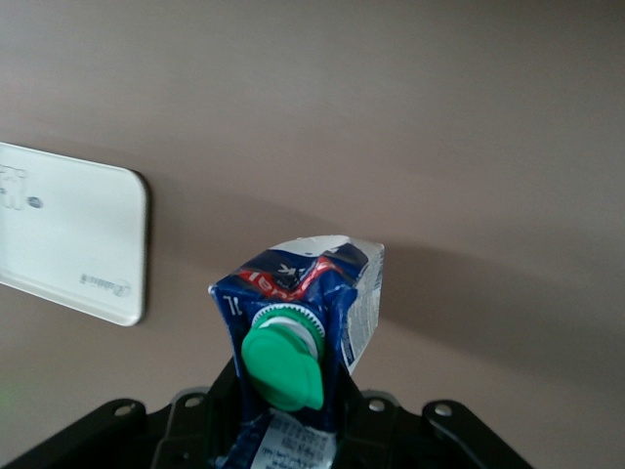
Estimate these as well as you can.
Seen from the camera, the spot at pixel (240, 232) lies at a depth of 18 inches.
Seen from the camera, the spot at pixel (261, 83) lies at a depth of 16 inches.
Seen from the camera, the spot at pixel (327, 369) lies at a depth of 5 inches.
